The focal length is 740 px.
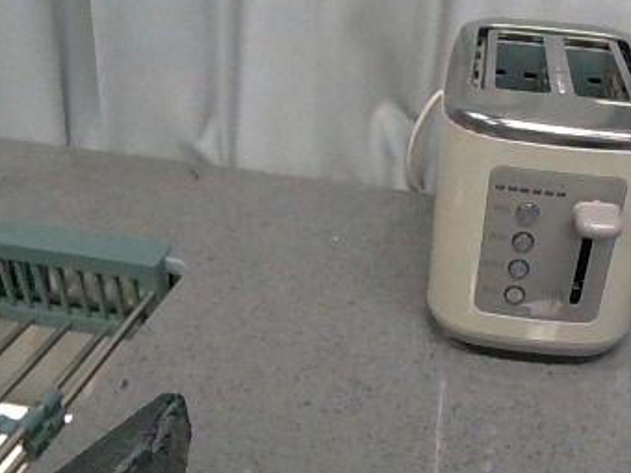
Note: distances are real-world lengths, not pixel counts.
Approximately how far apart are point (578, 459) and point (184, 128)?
1.782ft

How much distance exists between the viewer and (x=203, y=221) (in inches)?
28.22

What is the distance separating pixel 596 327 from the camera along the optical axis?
19.13 inches

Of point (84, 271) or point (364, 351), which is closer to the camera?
point (364, 351)

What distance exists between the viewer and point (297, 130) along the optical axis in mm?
785

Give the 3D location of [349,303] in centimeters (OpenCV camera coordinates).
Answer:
(2.8, 5.3, 59.0)

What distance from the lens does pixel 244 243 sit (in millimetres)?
679

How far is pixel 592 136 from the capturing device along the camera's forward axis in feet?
1.370

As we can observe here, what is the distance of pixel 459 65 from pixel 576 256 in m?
0.156

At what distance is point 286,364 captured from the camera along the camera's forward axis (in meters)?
0.527

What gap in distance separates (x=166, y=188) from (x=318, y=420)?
378 mm

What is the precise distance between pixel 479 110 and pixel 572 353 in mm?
189

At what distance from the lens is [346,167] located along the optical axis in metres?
0.786

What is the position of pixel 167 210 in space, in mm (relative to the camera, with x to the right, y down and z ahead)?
(-139, -24, 741)

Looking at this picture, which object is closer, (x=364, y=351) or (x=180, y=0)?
(x=364, y=351)

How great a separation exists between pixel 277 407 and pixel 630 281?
248mm

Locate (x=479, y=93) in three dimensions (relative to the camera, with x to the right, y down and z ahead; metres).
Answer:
(0.102, -0.088, 0.456)

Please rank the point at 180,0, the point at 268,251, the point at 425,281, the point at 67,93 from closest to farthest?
the point at 425,281
the point at 268,251
the point at 180,0
the point at 67,93

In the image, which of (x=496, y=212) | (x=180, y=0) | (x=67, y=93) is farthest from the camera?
(x=67, y=93)

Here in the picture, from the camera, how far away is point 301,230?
69.7cm

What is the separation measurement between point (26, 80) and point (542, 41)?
1.808 ft

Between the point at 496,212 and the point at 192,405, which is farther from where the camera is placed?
the point at 192,405

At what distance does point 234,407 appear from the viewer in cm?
49.1
